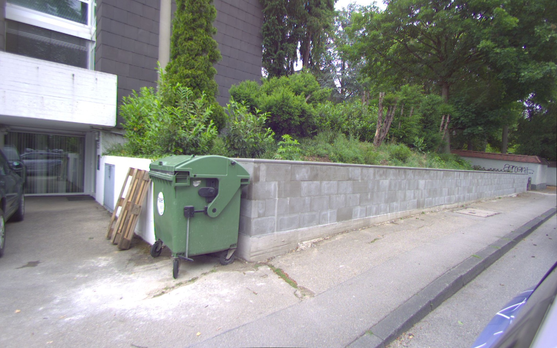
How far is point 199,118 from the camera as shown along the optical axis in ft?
17.4

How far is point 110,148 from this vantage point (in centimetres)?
797

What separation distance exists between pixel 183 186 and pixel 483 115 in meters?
20.0

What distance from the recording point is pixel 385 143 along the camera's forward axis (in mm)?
12217

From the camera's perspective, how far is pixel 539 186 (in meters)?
19.4

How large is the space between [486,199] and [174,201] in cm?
1272

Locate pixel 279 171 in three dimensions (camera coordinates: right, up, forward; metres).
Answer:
(0.08, -0.01, 4.37)

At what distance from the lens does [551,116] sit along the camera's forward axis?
2005cm

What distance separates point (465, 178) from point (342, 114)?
188 inches

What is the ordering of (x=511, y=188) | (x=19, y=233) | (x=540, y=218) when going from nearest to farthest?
(x=19, y=233) < (x=540, y=218) < (x=511, y=188)

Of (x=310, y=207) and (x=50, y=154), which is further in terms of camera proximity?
(x=50, y=154)

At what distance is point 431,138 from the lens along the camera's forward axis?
44.9ft

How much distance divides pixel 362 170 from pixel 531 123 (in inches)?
951

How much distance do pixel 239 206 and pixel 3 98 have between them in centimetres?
619

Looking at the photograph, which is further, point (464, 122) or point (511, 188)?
point (464, 122)

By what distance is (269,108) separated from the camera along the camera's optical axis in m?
7.17

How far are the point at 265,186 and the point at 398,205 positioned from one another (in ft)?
13.6

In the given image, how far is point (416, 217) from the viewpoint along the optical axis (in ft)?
23.5

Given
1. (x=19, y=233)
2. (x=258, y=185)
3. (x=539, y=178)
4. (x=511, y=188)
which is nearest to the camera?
(x=258, y=185)

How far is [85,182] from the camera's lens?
972cm

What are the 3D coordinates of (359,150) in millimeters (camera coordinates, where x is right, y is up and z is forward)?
(2695, 625, 9182)

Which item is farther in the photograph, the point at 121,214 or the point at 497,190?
the point at 497,190

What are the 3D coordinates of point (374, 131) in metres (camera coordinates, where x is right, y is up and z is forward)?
(4.26, 1.63, 12.32)
